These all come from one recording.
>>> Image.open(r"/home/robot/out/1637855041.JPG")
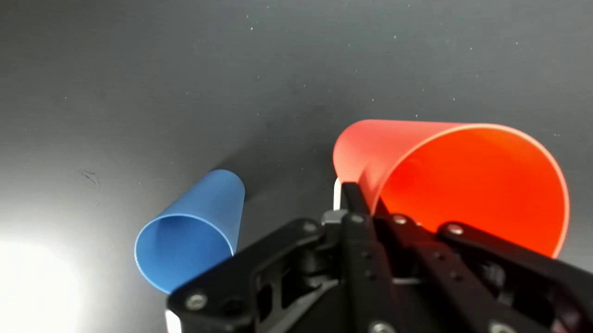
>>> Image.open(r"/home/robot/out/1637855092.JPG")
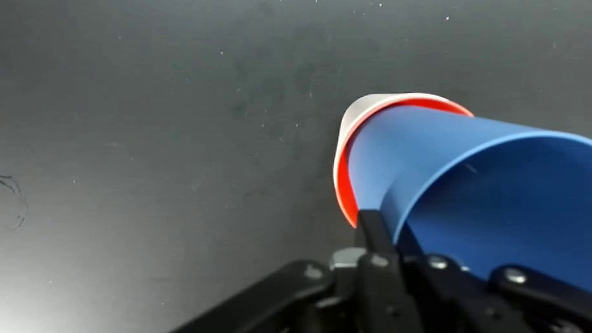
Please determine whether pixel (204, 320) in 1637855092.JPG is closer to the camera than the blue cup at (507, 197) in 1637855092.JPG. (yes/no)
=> Yes.
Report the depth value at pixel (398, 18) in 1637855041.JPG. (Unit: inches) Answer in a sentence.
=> I'd say 14.5 in.
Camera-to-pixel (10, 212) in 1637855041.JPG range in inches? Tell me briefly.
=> Estimated at 18.2 in.
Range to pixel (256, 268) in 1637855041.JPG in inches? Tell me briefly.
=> Around 3.8 in.
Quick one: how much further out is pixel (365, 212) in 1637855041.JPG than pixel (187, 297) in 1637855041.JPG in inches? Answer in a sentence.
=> The gap is 2.0 in.
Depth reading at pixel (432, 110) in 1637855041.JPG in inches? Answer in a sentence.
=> The depth is 15.9 in.
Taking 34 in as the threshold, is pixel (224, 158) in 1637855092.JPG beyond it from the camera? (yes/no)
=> No.
